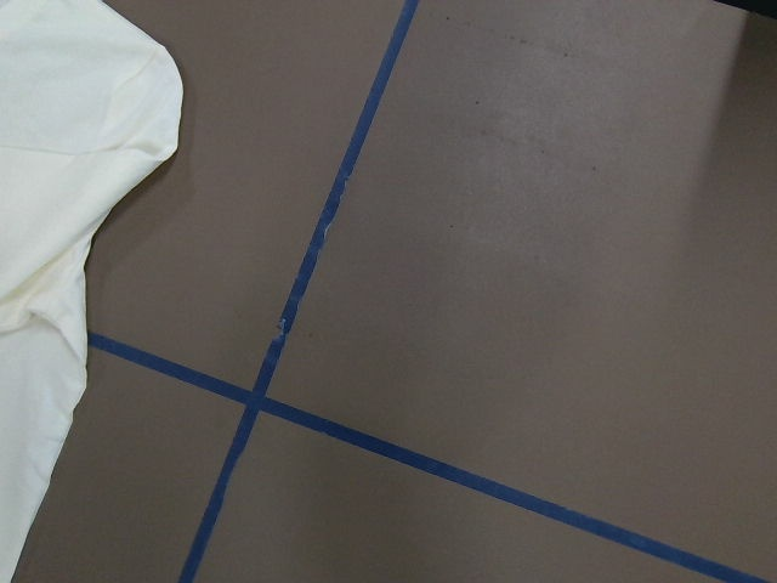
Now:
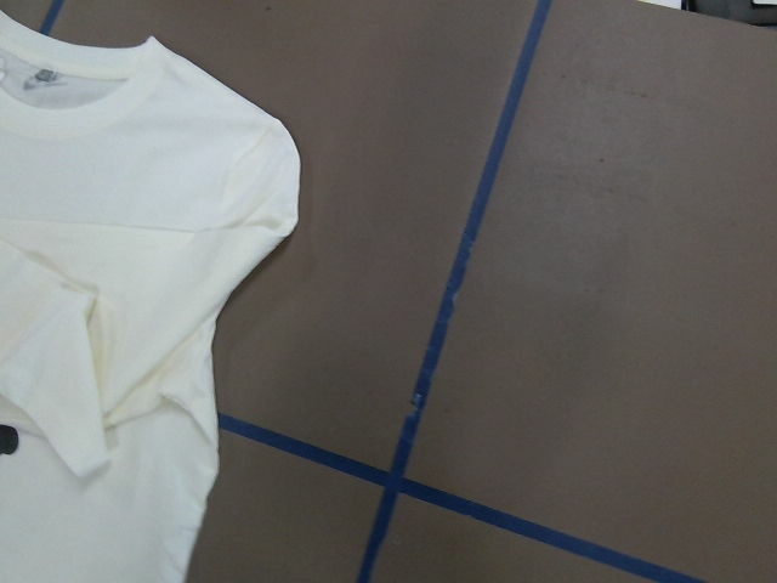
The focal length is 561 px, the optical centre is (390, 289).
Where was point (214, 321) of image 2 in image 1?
[88, 242]
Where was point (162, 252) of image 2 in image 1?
[40, 172]
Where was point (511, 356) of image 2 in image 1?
[376, 286]
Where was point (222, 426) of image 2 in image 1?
[93, 345]
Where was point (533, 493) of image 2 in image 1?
[386, 415]
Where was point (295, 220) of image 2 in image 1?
[175, 146]
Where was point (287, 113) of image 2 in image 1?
[174, 41]
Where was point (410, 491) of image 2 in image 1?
[271, 409]
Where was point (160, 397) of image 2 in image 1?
[30, 314]
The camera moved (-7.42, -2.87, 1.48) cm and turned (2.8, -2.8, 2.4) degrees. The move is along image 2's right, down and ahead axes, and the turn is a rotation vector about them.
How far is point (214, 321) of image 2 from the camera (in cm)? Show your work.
Match in image 1: (88, 242)
Lens distortion: small
Without the rotation = (88, 242) rotated by (-2.8, 2.8, -2.4) degrees = (122, 282)
Shift in x = 122 - 214 = -92 px
Pixels from centre = 122 - 390 = -268 px
Depth = (focal length * move right - pixels from centre * move ahead) / shift = (561 * (-7.42) - (-268) * 1.48) / (-92) = (-4162.62 - (-396.64)) / (-92) = -3765.98 / (-92) = 40.9 cm
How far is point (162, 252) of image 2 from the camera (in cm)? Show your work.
Match in image 1: (40, 172)
Lens distortion: small
Without the rotation = (40, 172) rotated by (-2.8, 2.8, -2.4) degrees = (76, 217)
Shift in x = 76 - 162 = -86 px
Pixels from centre = 76 - 390 = -314 px
Depth = (focal length * move right - pixels from centre * move ahead) / shift = (561 * (-7.42) - (-314) * 1.48) / (-86) = (-4162.62 - (-464.72)) / (-86) = -3697.9 / (-86) = 43.0 cm
